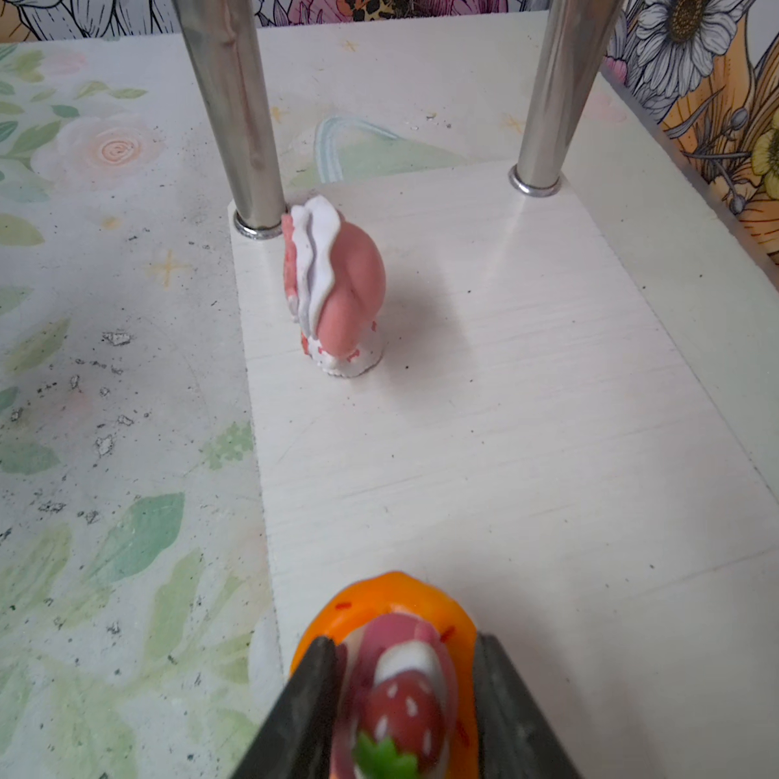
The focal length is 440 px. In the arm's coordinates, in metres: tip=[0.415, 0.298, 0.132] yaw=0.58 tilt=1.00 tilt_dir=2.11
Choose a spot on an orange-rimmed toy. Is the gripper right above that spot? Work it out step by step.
Orange-rimmed toy: at (399, 607)
Going straight down, the gripper lands at: (397, 662)
Offset right in the image ~ 0.002 m
Offset up in the image ~ 0.012 m
Image right, in the arm's axes = (cos(yaw), sin(yaw)) = (cos(0.58), sin(0.58)) = (0.836, 0.548)
Image up, in the arm's axes = (-sin(yaw), cos(yaw)) = (-0.548, 0.836)
Move = offset right * image right + offset up * image up = 0.002 * (0.836, 0.548) + 0.012 * (-0.548, 0.836) = (-0.005, 0.011) m
Target = tip + move = (0.415, 0.298) + (-0.005, 0.011) = (0.410, 0.309) m
Length of the move = sqrt((-0.005)**2 + 0.011**2) = 0.012 m
Lined up (within 0.02 m)? 0.012 < 0.02, so yes
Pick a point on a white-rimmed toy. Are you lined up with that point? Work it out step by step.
White-rimmed toy: at (337, 282)
Going straight down, the gripper lands at: (397, 662)
Offset right in the image ~ -0.019 m
Offset up in the image ~ 0.104 m
Image right, in the arm's axes = (cos(yaw), sin(yaw)) = (cos(0.58), sin(0.58)) = (0.836, 0.548)
Image up, in the arm's axes = (-sin(yaw), cos(yaw)) = (-0.548, 0.836)
Move = offset right * image right + offset up * image up = -0.019 * (0.836, 0.548) + 0.104 * (-0.548, 0.836) = (-0.073, 0.077) m
Target = tip + move = (0.415, 0.298) + (-0.073, 0.077) = (0.342, 0.375) m
Length of the move = sqrt((-0.073)**2 + 0.077**2) = 0.106 m
Lined up (within 0.02 m)? 0.106 >= 0.02, so no
